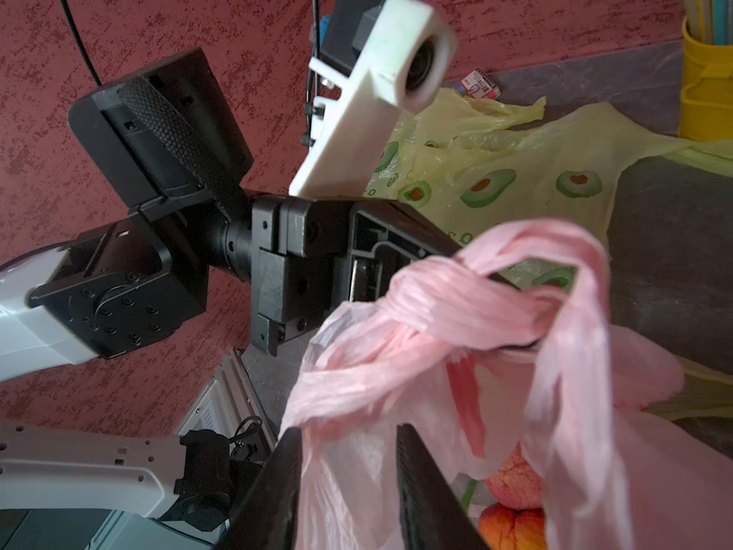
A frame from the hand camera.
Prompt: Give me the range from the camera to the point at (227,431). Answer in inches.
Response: The depth at the point at (227,431) is 22.0 inches.

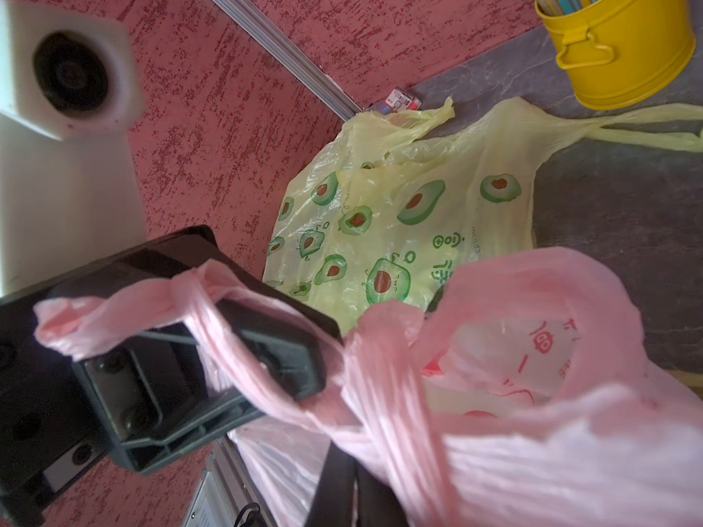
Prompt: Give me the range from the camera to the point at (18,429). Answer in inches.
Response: The depth at the point at (18,429) is 3.9 inches.

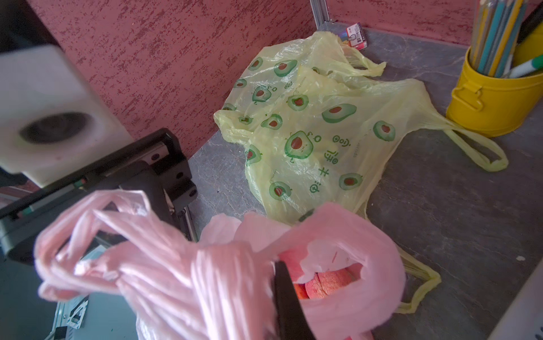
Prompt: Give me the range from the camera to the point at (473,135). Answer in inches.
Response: The depth at the point at (473,135) is 11.8 inches.

